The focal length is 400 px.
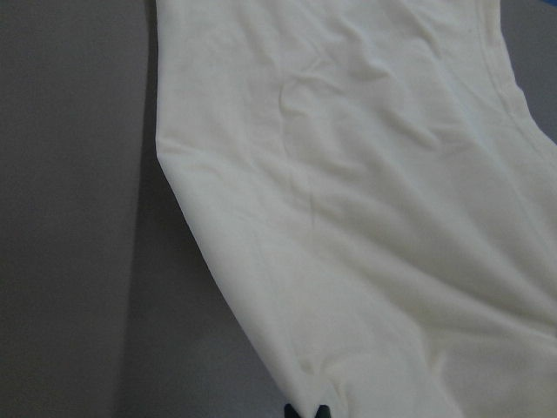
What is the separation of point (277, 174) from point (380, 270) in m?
0.11

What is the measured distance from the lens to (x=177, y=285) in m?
0.29

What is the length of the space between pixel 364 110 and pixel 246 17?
125 mm

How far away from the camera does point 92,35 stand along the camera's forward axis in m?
0.28

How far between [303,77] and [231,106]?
69mm

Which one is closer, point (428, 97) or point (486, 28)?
point (428, 97)

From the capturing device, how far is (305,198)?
317 mm

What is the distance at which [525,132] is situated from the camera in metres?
0.43

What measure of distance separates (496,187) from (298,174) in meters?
0.20

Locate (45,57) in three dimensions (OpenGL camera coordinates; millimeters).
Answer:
(-154, 101, -266)

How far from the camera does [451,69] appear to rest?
1.326 feet

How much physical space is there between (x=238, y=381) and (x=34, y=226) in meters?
0.17

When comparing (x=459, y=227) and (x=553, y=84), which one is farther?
(x=553, y=84)

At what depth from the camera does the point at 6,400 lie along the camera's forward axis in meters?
0.24

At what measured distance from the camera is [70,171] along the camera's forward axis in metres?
0.27

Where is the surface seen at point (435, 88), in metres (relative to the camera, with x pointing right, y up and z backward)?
(0.150, 0.118, -0.389)

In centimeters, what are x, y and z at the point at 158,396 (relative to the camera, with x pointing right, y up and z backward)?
(-8.2, -12.7, -27.7)

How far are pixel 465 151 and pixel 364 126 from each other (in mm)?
107

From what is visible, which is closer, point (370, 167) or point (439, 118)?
point (370, 167)

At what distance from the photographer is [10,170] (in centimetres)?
25.4

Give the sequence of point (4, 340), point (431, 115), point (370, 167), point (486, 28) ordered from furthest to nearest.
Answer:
point (486, 28), point (431, 115), point (370, 167), point (4, 340)

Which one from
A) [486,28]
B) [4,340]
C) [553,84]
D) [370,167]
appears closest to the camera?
[4,340]

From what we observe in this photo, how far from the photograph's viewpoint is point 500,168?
392 mm
